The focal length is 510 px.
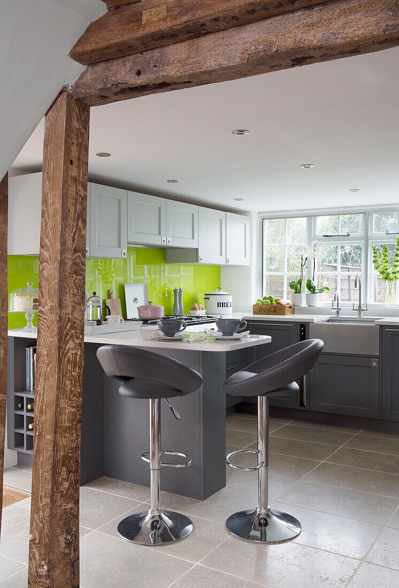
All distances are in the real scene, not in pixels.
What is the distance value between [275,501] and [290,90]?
7.38ft

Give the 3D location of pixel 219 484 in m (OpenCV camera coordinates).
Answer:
(0.12, 1.17, 3.13)

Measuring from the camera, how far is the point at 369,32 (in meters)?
1.38

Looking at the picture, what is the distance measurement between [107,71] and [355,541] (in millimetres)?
2398

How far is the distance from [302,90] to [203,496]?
89.9 inches

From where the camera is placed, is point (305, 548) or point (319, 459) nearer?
point (305, 548)

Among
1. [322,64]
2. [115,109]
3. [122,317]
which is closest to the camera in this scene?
[322,64]

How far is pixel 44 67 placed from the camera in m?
1.76

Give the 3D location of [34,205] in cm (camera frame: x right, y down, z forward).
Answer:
(-120, -64, 367)

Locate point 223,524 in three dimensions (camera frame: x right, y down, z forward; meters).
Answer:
(0.13, 1.21, 2.66)

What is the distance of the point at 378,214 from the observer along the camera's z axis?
18.3 ft

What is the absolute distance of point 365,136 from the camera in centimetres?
311

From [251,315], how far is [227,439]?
1.56m

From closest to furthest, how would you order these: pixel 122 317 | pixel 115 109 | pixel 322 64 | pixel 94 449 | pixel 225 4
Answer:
1. pixel 225 4
2. pixel 322 64
3. pixel 115 109
4. pixel 94 449
5. pixel 122 317

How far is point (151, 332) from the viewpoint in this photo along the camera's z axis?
320 centimetres

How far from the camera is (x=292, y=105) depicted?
2.62 metres

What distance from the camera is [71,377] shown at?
1.90 meters

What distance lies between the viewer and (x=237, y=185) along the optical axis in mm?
4566

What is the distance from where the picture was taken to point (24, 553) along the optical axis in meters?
2.43

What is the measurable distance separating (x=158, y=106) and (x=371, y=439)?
3.18m

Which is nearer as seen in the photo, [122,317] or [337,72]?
[337,72]

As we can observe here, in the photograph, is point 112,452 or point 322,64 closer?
point 322,64

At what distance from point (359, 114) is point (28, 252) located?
7.96 feet
